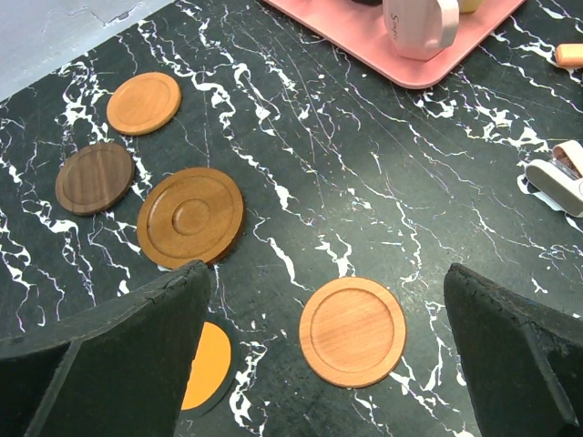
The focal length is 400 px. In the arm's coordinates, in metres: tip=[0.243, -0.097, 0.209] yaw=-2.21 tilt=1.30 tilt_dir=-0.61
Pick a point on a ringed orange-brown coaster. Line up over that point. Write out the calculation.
Ringed orange-brown coaster: at (353, 322)
Going straight down, the gripper lands at: (354, 339)
Offset right in the image ≈ 0.001 m
Offset up in the image ≈ 0.013 m
Image right, in the arm's axes = (cos(yaw), sin(yaw)) = (cos(-2.21), sin(-2.21)) = (-0.597, -0.803)
Image up, in the arm's axes = (-sin(yaw), cos(yaw)) = (0.803, -0.597)
Move = offset right × image right + offset up × image up = 0.001 × (-0.597, -0.803) + 0.013 × (0.803, -0.597) = (0.010, -0.009) m
Goal = tip + move = (0.243, -0.097) + (0.010, -0.009) = (0.253, -0.106) m
Length of the move = √(0.010² + (-0.009)²) = 0.013 m
Lined up before moving (within 0.02 m)? 0.013 < 0.02, so yes
